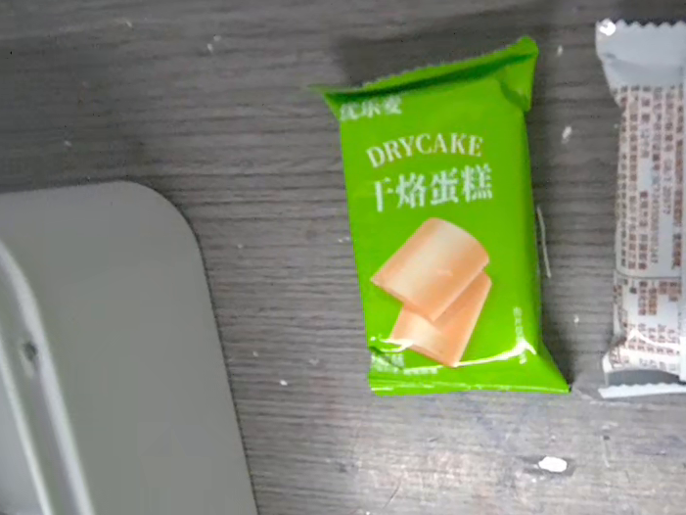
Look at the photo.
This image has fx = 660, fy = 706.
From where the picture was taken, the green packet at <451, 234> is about 15 centimeters away.
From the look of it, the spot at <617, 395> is 15 centimeters from the camera.
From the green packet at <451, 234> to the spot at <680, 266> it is 5 centimeters.
